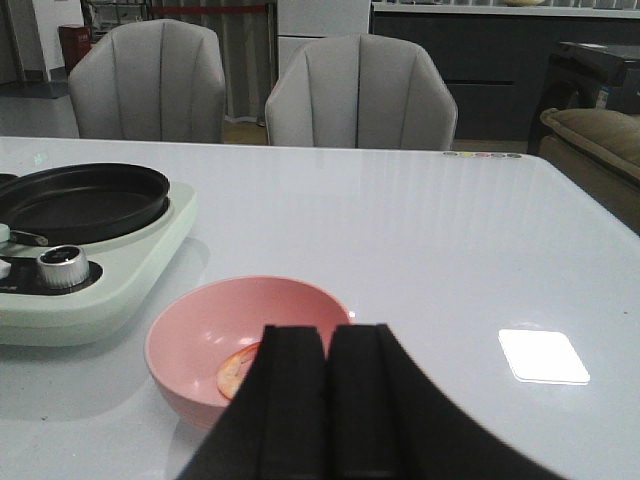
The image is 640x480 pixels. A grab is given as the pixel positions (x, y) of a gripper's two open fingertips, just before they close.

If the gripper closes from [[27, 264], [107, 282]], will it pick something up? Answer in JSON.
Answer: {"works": true}

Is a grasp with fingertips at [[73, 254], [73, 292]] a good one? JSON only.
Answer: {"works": true}

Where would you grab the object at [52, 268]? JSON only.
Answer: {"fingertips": [[22, 283], [104, 265]]}

